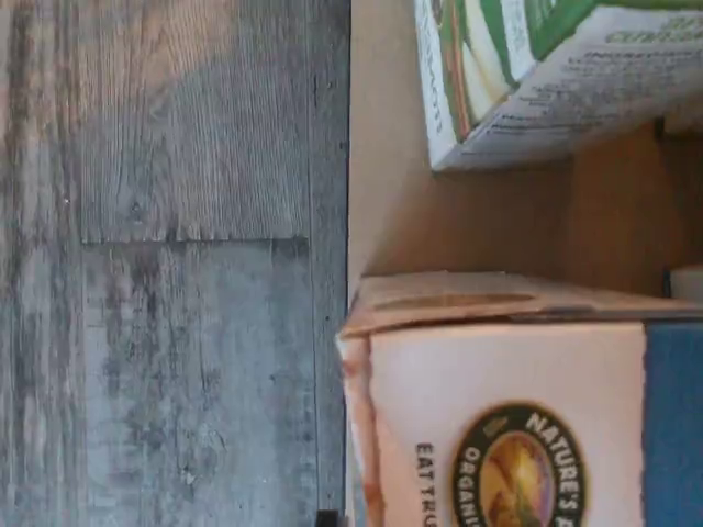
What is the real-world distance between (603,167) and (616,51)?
0.192 m

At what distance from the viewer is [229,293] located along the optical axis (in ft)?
1.259

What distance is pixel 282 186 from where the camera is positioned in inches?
15.06

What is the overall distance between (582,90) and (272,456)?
0.964 ft

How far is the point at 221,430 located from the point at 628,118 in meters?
0.285

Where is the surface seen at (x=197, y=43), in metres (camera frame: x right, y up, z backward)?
(-0.094, 0.133, -0.383)

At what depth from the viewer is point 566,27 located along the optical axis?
0.114 metres

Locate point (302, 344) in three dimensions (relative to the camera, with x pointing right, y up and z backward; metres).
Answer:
(-0.034, -0.040, -0.384)

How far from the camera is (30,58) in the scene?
38.5 centimetres

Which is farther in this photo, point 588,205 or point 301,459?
point 301,459

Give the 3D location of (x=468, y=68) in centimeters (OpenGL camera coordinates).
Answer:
(3.0, 5.8, -18.8)

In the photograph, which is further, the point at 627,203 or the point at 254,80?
the point at 254,80

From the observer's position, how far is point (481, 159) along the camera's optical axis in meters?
0.261

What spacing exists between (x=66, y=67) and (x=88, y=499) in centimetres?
25.0

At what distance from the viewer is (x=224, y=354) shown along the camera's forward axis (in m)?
0.384

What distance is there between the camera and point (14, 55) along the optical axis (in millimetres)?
385

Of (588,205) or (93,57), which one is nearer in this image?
(588,205)

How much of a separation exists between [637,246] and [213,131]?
236 millimetres

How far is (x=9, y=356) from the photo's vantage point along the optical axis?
38.8 cm

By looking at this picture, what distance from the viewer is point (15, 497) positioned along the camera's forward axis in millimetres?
389

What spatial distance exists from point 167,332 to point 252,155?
11.3cm
